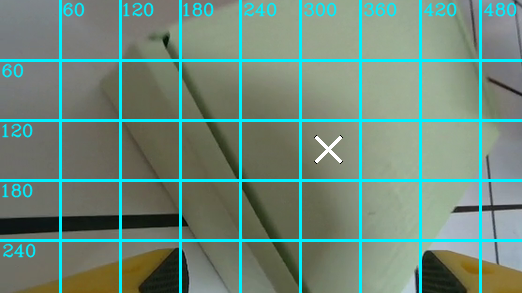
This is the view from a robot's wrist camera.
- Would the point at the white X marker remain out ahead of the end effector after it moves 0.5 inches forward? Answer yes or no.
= yes
